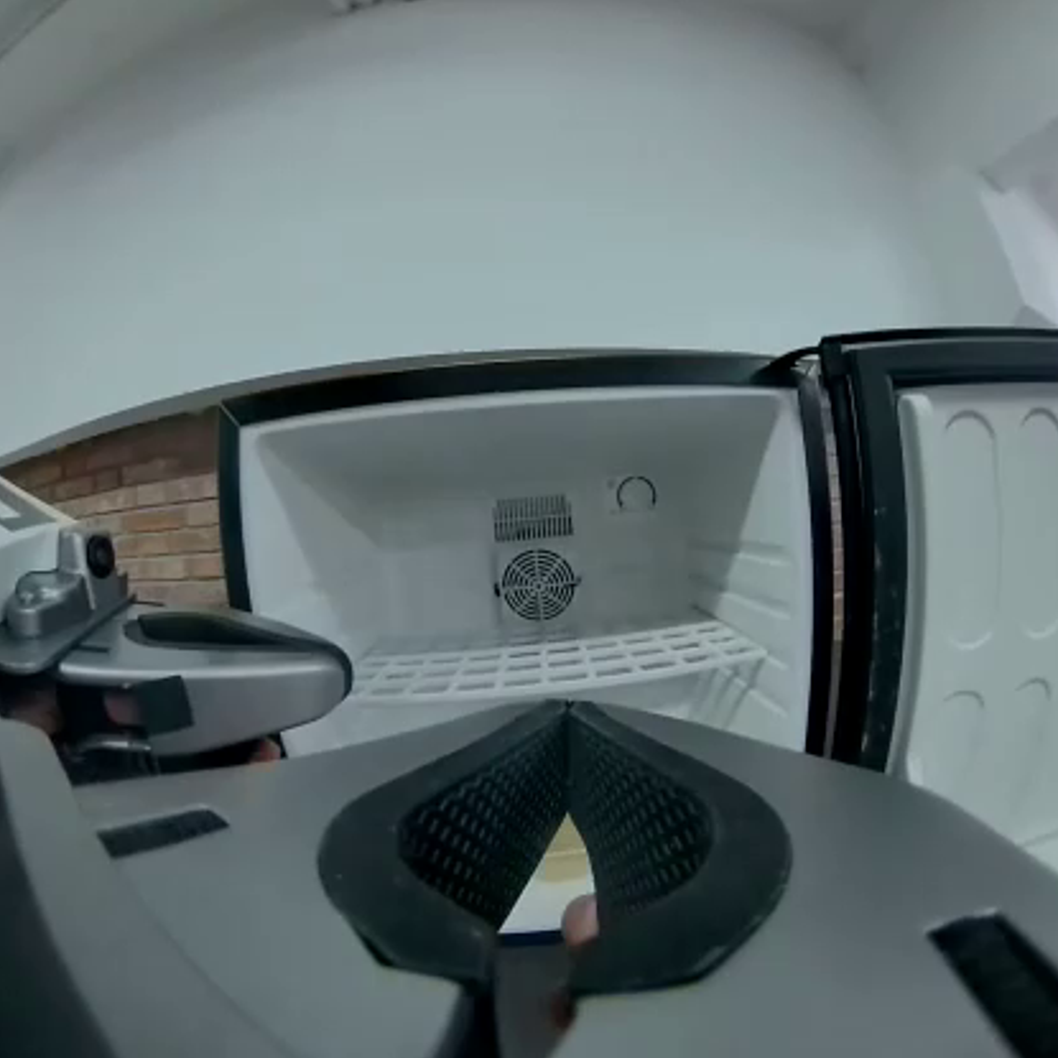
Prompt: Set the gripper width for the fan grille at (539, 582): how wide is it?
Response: 82 millimeters

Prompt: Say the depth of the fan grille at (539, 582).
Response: It's about 429 millimeters away.

